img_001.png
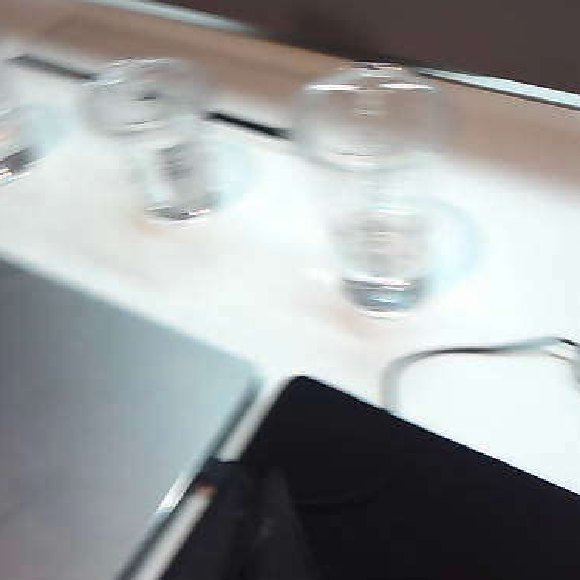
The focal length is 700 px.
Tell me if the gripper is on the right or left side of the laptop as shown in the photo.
Right
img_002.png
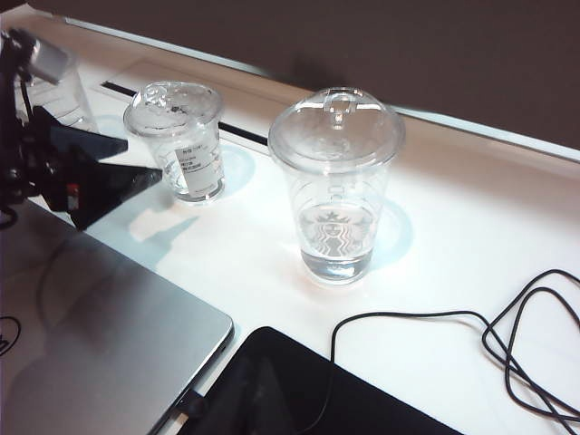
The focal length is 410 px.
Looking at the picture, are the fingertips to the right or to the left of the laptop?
Right
